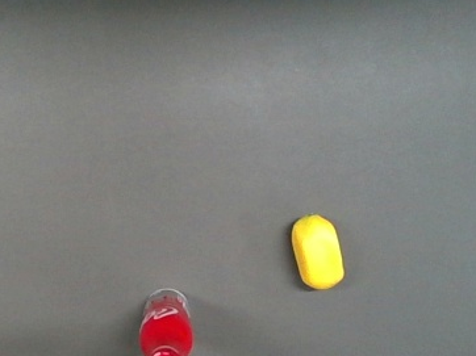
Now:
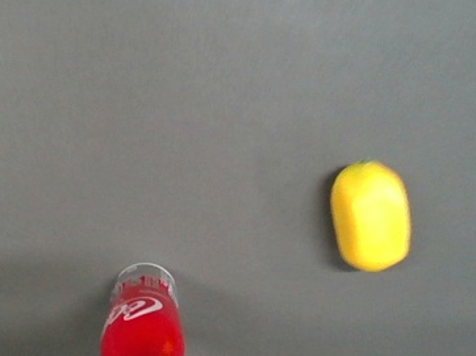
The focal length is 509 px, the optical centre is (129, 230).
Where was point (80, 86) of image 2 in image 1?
[119, 170]
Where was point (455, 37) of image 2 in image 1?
[368, 131]
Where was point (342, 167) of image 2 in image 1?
[298, 218]
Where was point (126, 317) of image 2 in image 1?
[155, 317]
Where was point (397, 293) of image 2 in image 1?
[345, 306]
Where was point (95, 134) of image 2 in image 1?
[129, 202]
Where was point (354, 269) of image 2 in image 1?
[310, 289]
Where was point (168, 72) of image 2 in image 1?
[177, 160]
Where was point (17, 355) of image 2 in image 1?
out of view
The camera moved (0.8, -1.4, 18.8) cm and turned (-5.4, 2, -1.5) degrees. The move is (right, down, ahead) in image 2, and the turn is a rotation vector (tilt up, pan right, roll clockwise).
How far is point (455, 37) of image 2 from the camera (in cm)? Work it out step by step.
In image 1: (368, 131)
Lens distortion: small
With the camera's turn undone = (368, 131) rotated by (5.4, -2, 1.5) degrees = (355, 88)
Disparity in x = 355 − 455 = -100 px
Pixels from centre = 355 − 129 = 226 px
Depth = (focal length × move right − pixels from centre × move ahead) ÷ disparity = (509 × 0.8 − 226 × 18.8) ÷ (-100) = (407.2 − 4248.8) ÷ (-100) = -3841.6 ÷ (-100) = 38.4 cm
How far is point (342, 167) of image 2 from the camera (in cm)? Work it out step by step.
In image 1: (298, 218)
Lens distortion: small
With the camera's turn undone = (298, 218) rotated by (5.4, -2, 1.5) degrees = (280, 174)
Disparity in x = 280 − 342 = -62 px
Pixels from centre = 280 − 129 = 151 px
Depth = (focal length × move right − pixels from centre × move ahead) ÷ disparity = (509 × 0.8 − 151 × 18.8) ÷ (-62) = (407.2 − 2838.8) ÷ (-62) = -2431.6 ÷ (-62) = 39.2 cm
